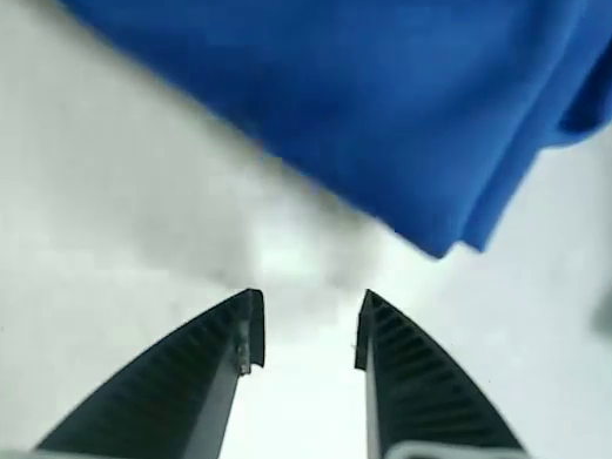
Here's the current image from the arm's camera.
How much farther into the scene does point (x=0, y=432) lie than point (x=310, y=41)? Measure in cm.
Just about 2.9 cm.
I want to know how far point (x=360, y=301) is from the camera. Measure in cm.
Point (x=360, y=301) sits about 13.3 cm away.
Point (x=380, y=283) is how far from point (x=287, y=222)? Measure in cm.
Straight line: 2.8 cm.
